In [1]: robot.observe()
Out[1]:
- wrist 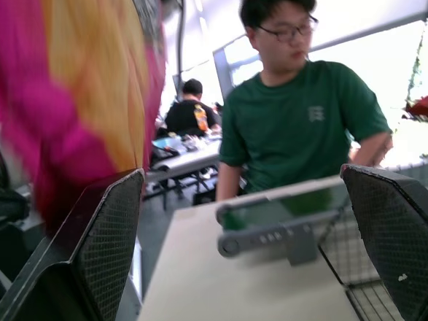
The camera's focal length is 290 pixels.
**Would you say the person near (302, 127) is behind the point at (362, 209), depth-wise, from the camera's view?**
yes

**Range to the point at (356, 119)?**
Roughly 834 mm.

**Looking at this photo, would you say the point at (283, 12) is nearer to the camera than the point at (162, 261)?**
no

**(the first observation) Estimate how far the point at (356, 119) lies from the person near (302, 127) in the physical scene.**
approx 158 mm

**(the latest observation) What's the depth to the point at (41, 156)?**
Around 75 mm.

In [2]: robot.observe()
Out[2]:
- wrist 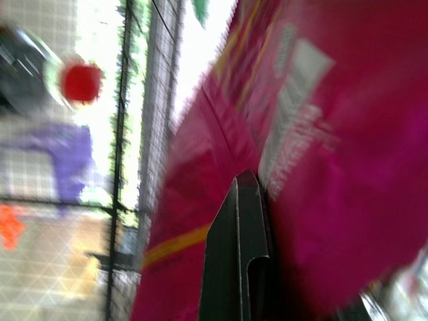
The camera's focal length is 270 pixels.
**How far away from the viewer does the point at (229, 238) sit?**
The depth is 69 mm.

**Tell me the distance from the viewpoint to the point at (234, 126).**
Close to 131 mm.

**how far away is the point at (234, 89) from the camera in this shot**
About 145 mm.

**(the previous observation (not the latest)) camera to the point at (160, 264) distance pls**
The depth is 541 mm.

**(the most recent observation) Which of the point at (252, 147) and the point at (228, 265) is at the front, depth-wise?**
The point at (228, 265) is nearer.

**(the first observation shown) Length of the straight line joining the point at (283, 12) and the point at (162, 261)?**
That's roughly 651 mm.

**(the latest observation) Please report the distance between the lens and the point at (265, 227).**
Somewhere near 67 mm.

